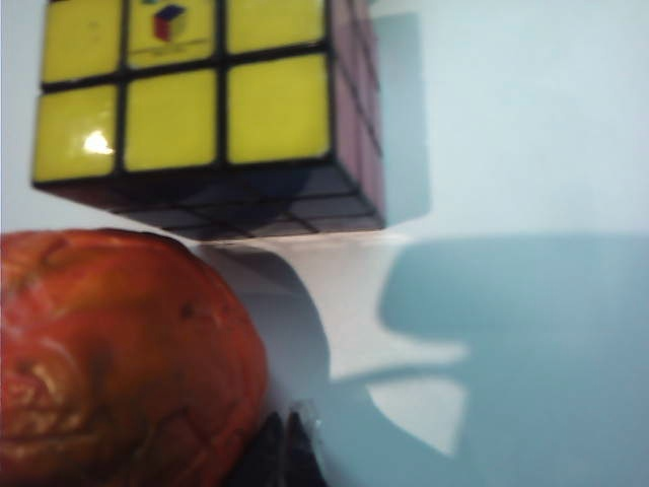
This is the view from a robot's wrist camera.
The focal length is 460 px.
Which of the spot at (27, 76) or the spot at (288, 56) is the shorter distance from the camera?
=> The spot at (288, 56).
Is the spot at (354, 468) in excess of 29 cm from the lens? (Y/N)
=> N.
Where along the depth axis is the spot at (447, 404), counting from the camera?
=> Around 11.5 cm.
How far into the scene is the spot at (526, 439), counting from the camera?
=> Around 11.0 cm.
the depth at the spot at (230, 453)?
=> Around 8.4 cm.
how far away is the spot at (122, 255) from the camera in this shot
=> Around 8.2 cm.
